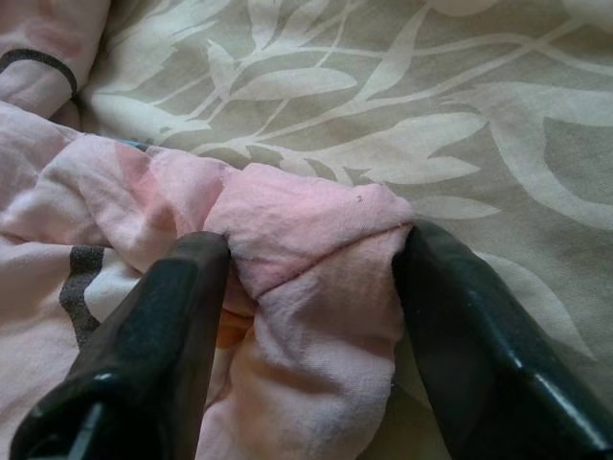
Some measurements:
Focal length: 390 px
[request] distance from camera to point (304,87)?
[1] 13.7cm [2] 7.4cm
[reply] [1] 13.7cm
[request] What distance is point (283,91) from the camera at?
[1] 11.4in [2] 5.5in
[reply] [2] 5.5in
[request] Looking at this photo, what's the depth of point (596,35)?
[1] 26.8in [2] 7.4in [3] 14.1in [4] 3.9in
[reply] [4] 3.9in
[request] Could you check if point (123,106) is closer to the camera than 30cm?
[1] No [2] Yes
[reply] [2] Yes
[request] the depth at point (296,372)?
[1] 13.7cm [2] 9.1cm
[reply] [2] 9.1cm
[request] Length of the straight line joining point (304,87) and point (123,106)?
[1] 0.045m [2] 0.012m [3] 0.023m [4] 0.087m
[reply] [4] 0.087m
